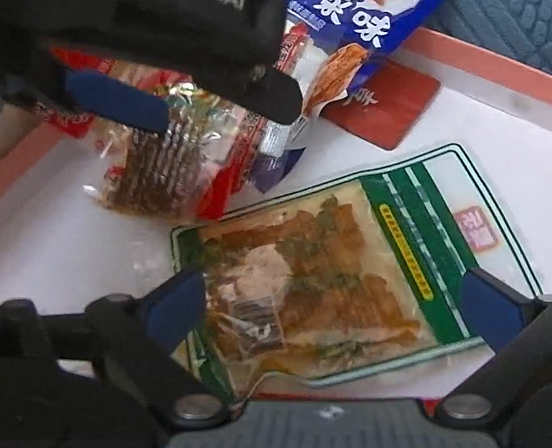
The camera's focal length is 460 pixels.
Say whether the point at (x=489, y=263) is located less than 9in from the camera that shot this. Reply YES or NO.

YES

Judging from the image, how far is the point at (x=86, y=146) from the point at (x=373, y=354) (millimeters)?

About 196mm, straight-line.

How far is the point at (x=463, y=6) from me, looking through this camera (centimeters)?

Somewhere near 21.9cm.

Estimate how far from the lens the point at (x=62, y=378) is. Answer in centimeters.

Around 6.3cm.

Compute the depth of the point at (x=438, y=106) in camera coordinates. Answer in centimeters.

About 23.6cm from the camera.

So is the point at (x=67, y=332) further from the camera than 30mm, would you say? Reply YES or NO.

YES

